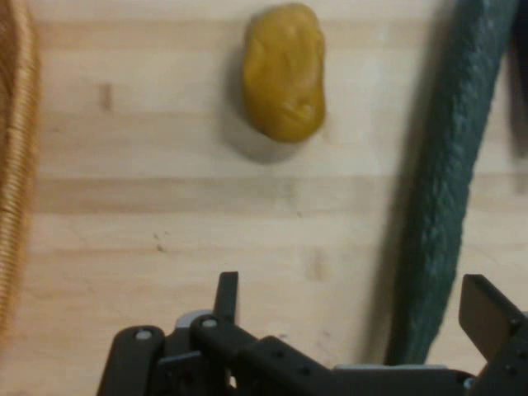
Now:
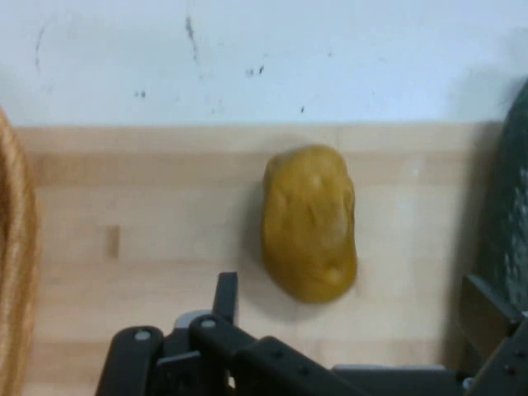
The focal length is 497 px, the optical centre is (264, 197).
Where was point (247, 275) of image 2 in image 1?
[230, 128]
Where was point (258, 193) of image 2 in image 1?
[239, 54]
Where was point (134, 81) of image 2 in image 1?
out of view
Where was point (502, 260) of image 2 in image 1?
[451, 102]
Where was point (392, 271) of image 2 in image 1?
[358, 122]
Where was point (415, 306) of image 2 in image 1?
[377, 151]
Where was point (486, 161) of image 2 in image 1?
[444, 26]
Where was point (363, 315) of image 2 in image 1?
[331, 159]
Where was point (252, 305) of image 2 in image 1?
[235, 152]
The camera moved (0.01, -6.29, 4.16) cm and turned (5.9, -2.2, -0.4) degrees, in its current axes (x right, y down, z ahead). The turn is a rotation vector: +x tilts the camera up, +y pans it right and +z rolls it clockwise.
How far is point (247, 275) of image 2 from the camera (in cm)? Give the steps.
In image 1: (230, 128)
Lens distortion: small
Without the rotation = (230, 128) rotated by (-5.9, 2.2, 0.4) degrees = (250, 180)
Disparity in y = 180 - 275 = -95 px
Pixels from centre = 180 - 197 = -17 px
Depth = (focal length × move down - pixels from centre × move ahead) / disparity = (497 × (-6.29) - (-17) × 4.16) / (-95) = (-3126.13 - (-70.72)) / (-95) = -3055.41 / (-95) = 32.2 cm
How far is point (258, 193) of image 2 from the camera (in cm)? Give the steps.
In image 1: (239, 54)
Lens distortion: small
Without the rotation = (239, 54) rotated by (-5.9, 2.2, 0.4) degrees = (259, 108)
Disparity in y = 108 - 193 = -85 px
Pixels from centre = 108 - 197 = -89 px
Depth = (focal length × move down - pixels from centre × move ahead) / disparity = (497 × (-6.29) - (-89) × 4.16) / (-85) = (-3126.13 - (-370.24)) / (-85) = -2755.89 / (-85) = 32.4 cm
